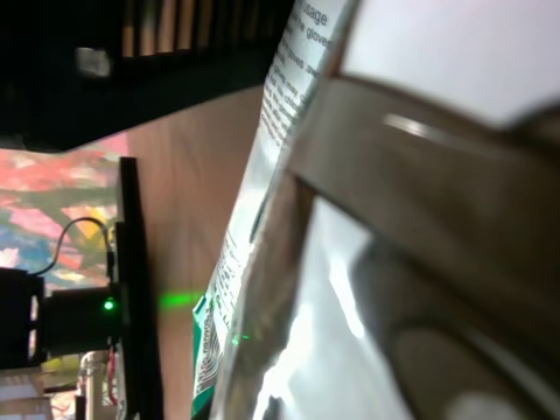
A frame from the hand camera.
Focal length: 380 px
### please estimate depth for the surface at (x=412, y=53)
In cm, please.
around 7.9 centimetres

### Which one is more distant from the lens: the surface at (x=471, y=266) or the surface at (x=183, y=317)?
the surface at (x=183, y=317)

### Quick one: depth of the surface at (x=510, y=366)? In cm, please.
around 6.2 centimetres

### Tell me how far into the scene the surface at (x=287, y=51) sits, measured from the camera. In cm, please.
around 10.3 centimetres

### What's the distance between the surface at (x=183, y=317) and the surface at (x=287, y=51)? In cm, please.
around 20.9 centimetres

